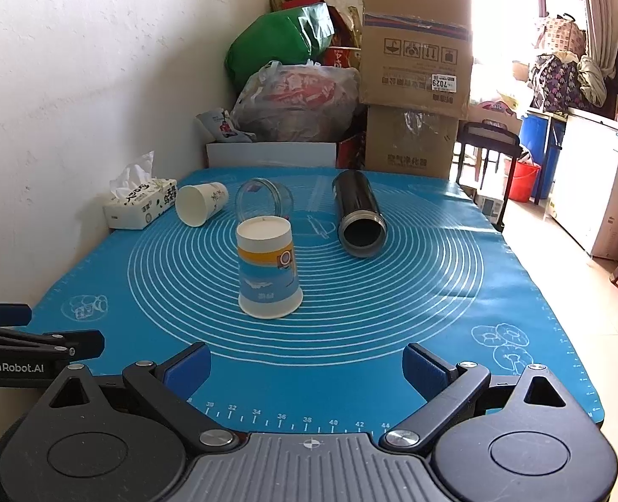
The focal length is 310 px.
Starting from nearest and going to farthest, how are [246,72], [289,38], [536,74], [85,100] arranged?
1. [85,100]
2. [289,38]
3. [246,72]
4. [536,74]

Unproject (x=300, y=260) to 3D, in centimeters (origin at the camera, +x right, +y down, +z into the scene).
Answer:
(-1.1, 1.2, 40.9)

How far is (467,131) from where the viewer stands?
29.66 inches

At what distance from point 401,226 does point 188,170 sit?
57.4 cm

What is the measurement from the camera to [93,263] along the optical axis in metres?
0.405

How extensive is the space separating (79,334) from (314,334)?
0.673 feet

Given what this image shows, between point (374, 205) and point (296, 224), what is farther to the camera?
point (296, 224)

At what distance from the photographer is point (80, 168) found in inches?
16.33

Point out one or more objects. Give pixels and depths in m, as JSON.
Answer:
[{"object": "blue mat", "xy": [396, 315], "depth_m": 0.314}]

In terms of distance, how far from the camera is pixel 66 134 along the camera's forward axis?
1.206ft

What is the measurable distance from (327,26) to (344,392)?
1.163 m

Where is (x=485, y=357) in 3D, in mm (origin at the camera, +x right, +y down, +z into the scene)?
(170, 99, 256)

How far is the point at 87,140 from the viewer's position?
418 millimetres

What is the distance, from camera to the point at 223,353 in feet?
0.885

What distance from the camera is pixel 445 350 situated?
268 millimetres

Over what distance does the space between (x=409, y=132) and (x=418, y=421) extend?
815 mm

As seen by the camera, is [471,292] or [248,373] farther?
[471,292]

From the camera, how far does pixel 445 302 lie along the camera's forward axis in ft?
1.088
